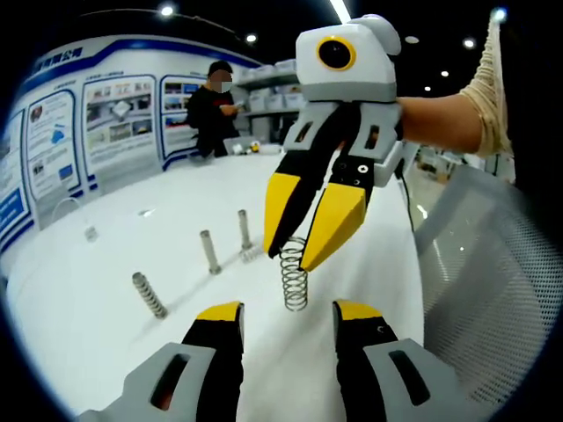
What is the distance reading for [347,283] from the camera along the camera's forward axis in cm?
20.0

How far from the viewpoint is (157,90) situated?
1.44m

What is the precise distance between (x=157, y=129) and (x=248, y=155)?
140.4 centimetres

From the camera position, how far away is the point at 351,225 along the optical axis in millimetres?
89

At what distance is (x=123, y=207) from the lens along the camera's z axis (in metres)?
0.44

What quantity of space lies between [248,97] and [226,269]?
3.51 metres

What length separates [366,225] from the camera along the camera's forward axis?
0.32 meters

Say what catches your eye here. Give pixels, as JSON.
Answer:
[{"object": "spring", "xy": [296, 275]}]

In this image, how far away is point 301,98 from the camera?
88.76 inches

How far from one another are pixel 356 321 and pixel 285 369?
3.41 inches

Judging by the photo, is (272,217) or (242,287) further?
(242,287)

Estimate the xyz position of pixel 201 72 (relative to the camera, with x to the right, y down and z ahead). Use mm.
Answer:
(-1167, -2005, 1847)

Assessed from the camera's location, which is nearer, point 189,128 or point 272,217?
point 272,217

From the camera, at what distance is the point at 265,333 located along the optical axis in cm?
14.5

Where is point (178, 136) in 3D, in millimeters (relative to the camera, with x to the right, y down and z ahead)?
(-1343, -998, 1934)

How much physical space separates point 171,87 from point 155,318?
254.3cm

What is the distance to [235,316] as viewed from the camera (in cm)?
8.6

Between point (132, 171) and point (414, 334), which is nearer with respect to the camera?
point (414, 334)
